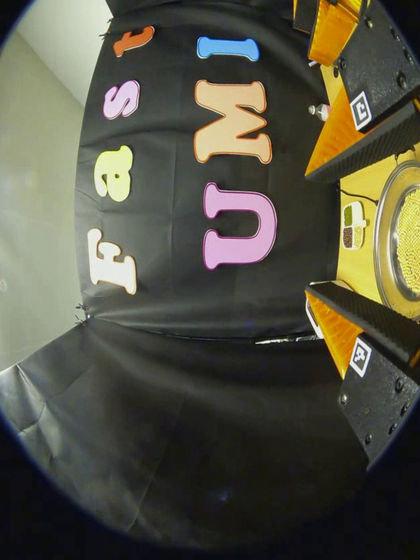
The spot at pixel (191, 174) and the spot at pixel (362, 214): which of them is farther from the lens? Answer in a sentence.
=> In this photo, of the spot at pixel (191, 174) and the spot at pixel (362, 214), the more distant one is the spot at pixel (191, 174).
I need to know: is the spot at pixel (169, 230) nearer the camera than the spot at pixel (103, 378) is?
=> No
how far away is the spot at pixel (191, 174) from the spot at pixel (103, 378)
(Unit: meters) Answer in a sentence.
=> The straight-line distance between the spot at pixel (103, 378) and the spot at pixel (191, 174) is 0.775 m.
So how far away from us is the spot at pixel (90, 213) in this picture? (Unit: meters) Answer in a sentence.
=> From the viewpoint of this photo, the spot at pixel (90, 213) is 0.792 m away.
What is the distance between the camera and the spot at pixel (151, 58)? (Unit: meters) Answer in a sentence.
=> The estimated depth of the spot at pixel (151, 58) from the camera is 0.495 m.
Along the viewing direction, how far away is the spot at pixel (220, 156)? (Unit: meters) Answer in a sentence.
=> The camera depth at the spot at pixel (220, 156) is 0.657 m.
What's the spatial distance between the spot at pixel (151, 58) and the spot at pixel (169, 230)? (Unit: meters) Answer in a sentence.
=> The distance from the spot at pixel (151, 58) to the spot at pixel (169, 230) is 0.764 m.
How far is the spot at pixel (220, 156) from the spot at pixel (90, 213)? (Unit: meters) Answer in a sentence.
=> From the spot at pixel (220, 156) to the spot at pixel (90, 213) it is 0.686 m.
